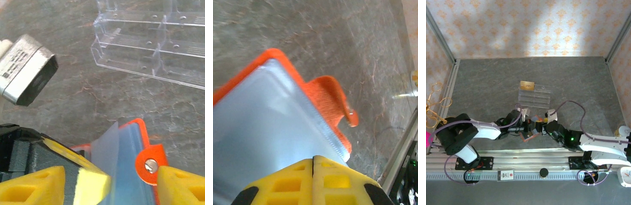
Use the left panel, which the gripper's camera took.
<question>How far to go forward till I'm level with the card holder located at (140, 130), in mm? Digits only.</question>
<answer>90</answer>
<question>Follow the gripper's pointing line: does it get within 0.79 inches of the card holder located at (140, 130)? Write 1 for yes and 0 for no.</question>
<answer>0</answer>
